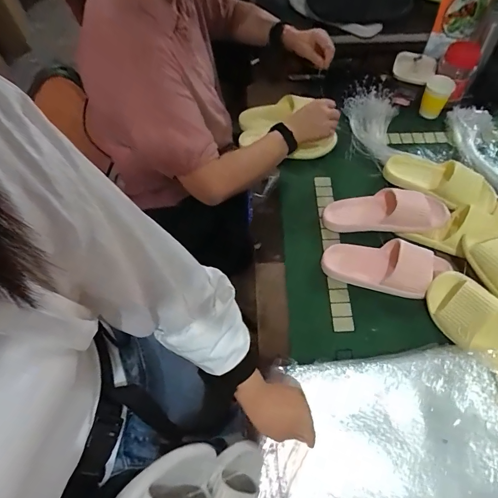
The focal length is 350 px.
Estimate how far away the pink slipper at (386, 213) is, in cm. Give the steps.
Edges: (322, 214), (450, 214)
Actual span across the view ≈ 27.9 cm
Span in the image = 450 - 322 = 128 px
Depth = focal length × actual span / span in the image = 350 × 27.9 / 128 = 76.3 cm
